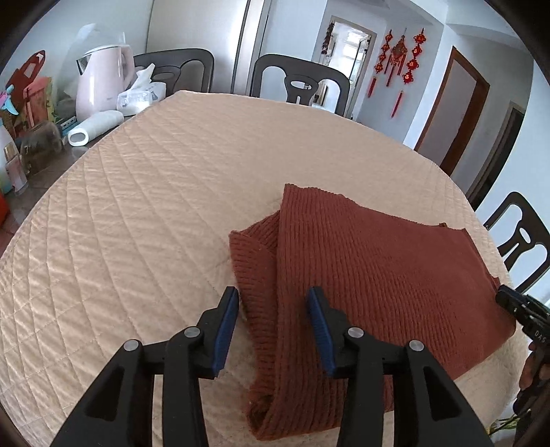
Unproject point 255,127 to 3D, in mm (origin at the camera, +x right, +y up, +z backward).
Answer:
(-31, 199, -350)

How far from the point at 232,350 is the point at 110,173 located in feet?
0.780

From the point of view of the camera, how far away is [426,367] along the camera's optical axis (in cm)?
5.2

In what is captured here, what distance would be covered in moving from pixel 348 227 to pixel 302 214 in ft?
0.138

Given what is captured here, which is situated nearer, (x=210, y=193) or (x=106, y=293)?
(x=106, y=293)

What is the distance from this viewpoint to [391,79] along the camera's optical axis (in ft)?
6.153

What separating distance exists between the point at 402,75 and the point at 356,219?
9.372 feet

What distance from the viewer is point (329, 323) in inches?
3.32

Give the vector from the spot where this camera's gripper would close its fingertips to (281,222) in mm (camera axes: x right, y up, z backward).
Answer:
(7, 46, -33)

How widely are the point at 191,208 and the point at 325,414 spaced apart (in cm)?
18.3

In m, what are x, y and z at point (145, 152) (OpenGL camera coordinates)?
(-0.171, 0.113, -0.234)

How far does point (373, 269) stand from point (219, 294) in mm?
113

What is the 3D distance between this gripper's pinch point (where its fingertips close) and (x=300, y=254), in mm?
33

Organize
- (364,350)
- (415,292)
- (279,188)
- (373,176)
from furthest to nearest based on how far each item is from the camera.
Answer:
(373,176) → (279,188) → (415,292) → (364,350)

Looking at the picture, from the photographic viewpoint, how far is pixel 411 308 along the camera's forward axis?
129 millimetres

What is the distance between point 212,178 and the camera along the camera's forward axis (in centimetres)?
21.6

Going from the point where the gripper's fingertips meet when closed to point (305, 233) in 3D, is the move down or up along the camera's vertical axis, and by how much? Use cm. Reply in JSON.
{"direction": "up", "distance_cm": 3.7}

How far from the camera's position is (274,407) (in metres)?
0.075

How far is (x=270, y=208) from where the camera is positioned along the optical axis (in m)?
0.201

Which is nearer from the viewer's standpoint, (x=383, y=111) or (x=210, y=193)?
(x=210, y=193)

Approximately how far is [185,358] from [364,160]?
39.3cm

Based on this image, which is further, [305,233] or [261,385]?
[305,233]

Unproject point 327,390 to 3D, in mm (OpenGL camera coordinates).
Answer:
(27, -77, -83)

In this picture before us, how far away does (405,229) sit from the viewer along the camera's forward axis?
20.7 centimetres

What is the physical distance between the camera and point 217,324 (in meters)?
0.083

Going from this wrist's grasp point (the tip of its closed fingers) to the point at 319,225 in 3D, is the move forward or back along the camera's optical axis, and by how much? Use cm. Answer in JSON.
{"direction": "forward", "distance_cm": 3.8}

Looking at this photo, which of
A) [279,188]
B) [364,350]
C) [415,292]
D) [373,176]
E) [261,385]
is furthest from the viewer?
[373,176]
